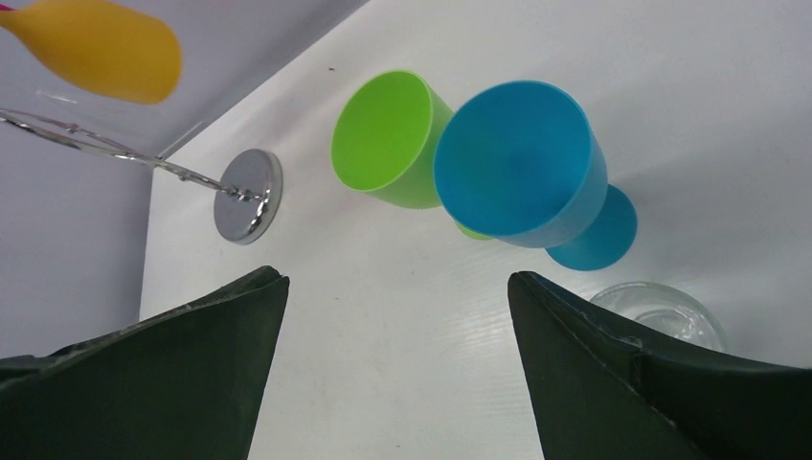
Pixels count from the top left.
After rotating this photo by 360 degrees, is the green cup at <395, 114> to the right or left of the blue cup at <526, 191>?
Left
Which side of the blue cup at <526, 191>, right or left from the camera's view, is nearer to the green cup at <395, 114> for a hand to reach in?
Left
